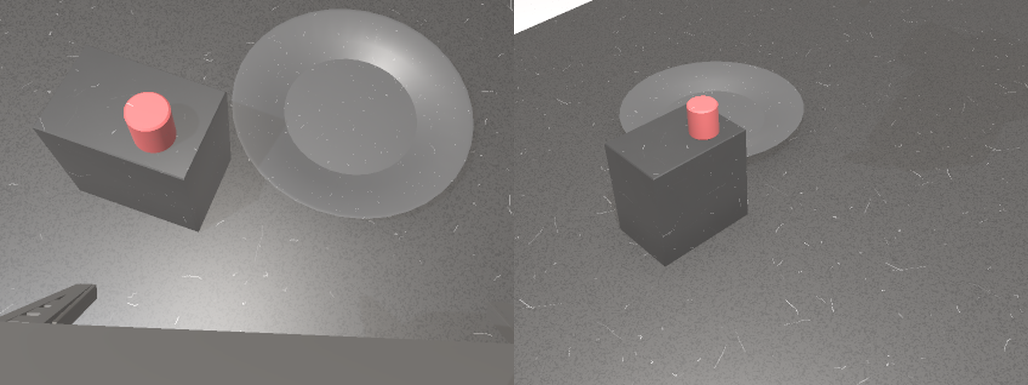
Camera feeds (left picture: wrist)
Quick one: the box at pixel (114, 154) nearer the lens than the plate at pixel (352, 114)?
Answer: Yes.
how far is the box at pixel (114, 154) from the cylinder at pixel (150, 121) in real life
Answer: 0.038 meters.
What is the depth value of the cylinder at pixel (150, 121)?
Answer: 0.283 meters.
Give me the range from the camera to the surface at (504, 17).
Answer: 0.478 meters.
